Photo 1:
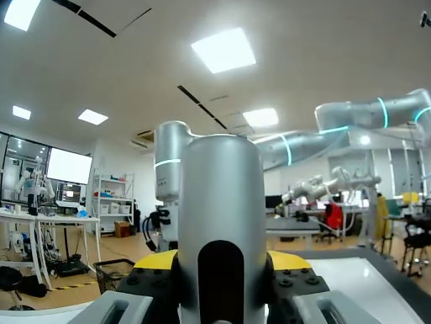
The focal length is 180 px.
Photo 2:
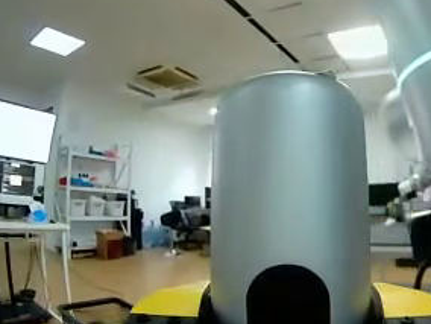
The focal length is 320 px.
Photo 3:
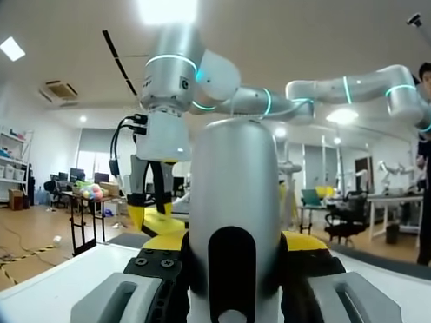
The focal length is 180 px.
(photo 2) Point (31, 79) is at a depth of 4.53 m.
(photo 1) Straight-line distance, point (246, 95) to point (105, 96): 2.39 m.
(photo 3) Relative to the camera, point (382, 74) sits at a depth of 0.34 m.
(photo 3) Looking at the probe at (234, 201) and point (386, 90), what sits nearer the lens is the probe at (234, 201).
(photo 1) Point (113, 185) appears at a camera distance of 4.45 m.
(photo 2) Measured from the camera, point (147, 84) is 4.75 m away.
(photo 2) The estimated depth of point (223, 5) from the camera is 2.67 m.
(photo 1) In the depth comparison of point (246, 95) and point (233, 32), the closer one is point (233, 32).
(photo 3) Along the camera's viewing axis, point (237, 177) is 0.08 m out.
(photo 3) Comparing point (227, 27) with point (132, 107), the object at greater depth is point (132, 107).
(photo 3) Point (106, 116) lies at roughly 4.11 m from the camera.
